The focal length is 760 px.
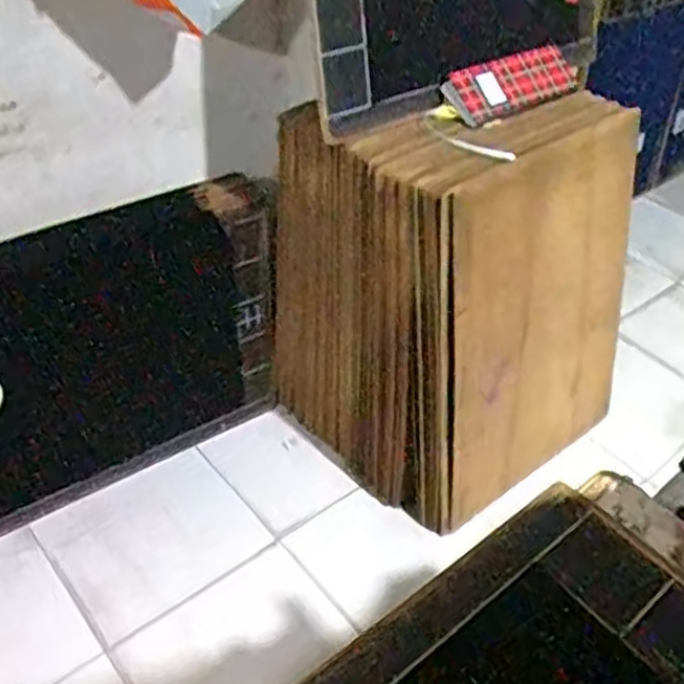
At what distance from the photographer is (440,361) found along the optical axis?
59.74 inches

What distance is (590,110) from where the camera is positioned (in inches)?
59.92

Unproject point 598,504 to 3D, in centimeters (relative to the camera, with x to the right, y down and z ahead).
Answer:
(27.9, 17.7, 82.9)

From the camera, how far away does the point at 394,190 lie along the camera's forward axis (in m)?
1.313

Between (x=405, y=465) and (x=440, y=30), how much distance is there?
2.971 feet

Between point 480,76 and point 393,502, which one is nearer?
point 480,76

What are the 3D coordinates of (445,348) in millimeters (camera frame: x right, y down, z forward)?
(203, 12, 1488)

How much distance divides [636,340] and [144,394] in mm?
1333

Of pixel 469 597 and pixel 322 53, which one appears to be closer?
pixel 469 597

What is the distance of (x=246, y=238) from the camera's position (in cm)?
165.7

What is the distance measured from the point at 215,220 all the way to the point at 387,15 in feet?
1.791

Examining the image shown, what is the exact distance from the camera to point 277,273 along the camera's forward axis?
65.65 inches

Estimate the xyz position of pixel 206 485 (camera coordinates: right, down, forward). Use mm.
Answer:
(-316, 336, 1782)

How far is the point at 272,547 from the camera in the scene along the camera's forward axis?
162.9 centimetres

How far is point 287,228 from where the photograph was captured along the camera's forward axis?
61.41 inches

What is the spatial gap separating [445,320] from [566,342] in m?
0.423

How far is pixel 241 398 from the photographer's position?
1.868 m

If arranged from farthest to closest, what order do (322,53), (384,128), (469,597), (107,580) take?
(107,580), (384,128), (322,53), (469,597)

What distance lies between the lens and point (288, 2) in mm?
1514

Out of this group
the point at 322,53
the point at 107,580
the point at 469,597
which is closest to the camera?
the point at 469,597

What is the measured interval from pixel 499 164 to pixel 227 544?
96.2 centimetres

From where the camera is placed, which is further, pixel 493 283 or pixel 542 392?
pixel 542 392

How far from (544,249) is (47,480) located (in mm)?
1190
